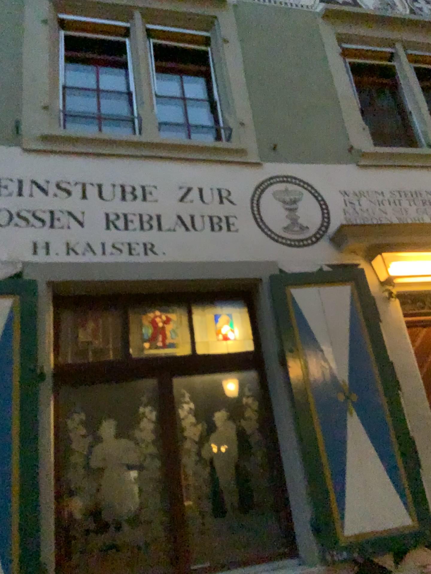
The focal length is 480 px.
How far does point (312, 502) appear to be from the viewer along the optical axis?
121 inches

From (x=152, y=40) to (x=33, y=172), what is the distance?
196 cm

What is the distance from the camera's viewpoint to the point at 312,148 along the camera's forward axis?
4.32 m

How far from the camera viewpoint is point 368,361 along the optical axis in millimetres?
3438

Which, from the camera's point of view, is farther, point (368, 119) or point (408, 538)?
point (368, 119)

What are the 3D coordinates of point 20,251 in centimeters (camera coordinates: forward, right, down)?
(329, -133, -20)

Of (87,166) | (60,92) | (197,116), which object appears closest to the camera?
(87,166)

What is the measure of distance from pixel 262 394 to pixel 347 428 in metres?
0.64

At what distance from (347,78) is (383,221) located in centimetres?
166

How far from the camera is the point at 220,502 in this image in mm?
3174

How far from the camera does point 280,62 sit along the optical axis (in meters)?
4.66

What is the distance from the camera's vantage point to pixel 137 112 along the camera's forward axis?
166 inches

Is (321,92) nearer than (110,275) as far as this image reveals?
No

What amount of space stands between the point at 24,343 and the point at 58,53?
2592 millimetres

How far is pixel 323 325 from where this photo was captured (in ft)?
11.5

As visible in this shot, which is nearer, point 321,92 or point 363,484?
point 363,484

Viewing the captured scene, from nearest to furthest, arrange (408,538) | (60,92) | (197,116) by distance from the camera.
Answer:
1. (408,538)
2. (60,92)
3. (197,116)

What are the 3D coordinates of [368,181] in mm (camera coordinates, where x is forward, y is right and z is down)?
(4281, 1365, -883)

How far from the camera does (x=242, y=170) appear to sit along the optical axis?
4047 mm

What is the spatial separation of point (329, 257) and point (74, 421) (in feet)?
7.43

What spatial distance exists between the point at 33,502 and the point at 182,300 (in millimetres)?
1656

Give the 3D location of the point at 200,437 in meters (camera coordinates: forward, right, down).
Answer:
(3.31, -0.10, 1.07)

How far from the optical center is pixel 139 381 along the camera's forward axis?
336 centimetres
